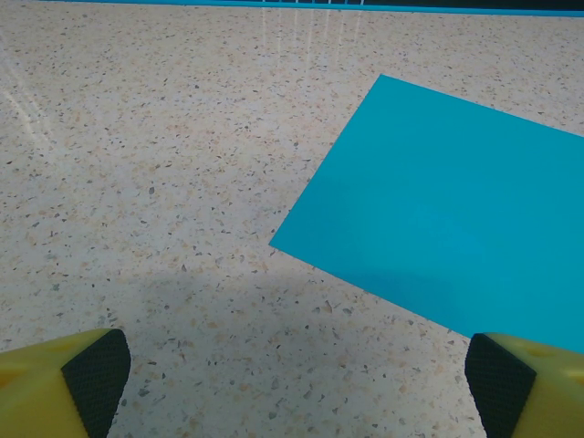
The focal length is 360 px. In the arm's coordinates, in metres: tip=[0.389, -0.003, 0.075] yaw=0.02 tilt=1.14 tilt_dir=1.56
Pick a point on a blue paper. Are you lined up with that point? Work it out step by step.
Blue paper: at (443, 204)
Spot straight below the gripper: (287, 400)
Error right in the image ≈ 0.090 m
Error up in the image ≈ 0.107 m
Image right, in the arm's axes = (cos(yaw), sin(yaw)) = (cos(0.02), sin(0.02)) = (1.000, 0.020)
Image up, in the arm's axes = (-sin(yaw), cos(yaw)) = (-0.020, 1.000)
Move = error right · image right + error up · image up = 0.090 · (1.000, 0.020) + 0.107 · (-0.020, 1.000) = (0.088, 0.109) m
New position = tip + move = (0.389, -0.003) + (0.088, 0.109) = (0.477, 0.106) m
Distance to move = √(0.088² + 0.109²) = 0.140 m
Lined up (within 0.02 m)? 0.140 ≥ 0.02, so no
